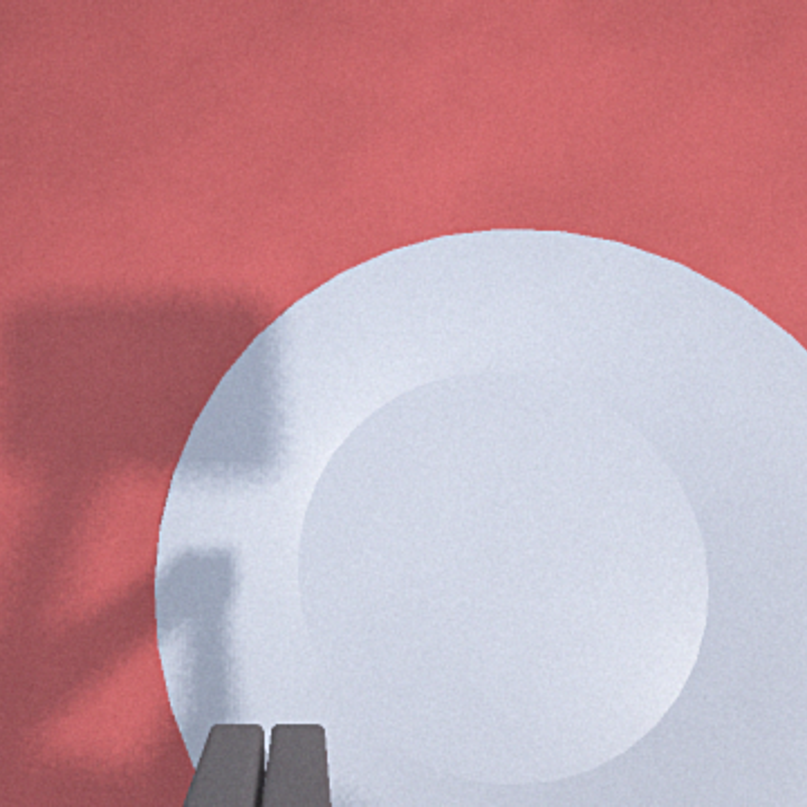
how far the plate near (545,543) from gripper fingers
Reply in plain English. Distance from the claw tips to the plate near (545,543) is estimated at 134 mm.
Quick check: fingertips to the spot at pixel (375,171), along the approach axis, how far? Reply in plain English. The spot at pixel (375,171) lies ahead of the gripper tips, along the gripper axis, by 205 mm.
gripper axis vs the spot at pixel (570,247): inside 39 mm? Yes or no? no
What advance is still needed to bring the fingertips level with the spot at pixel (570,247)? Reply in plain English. Projected onto the approach axis, the distance from the fingertips to the spot at pixel (570,247) comes to 149 mm.
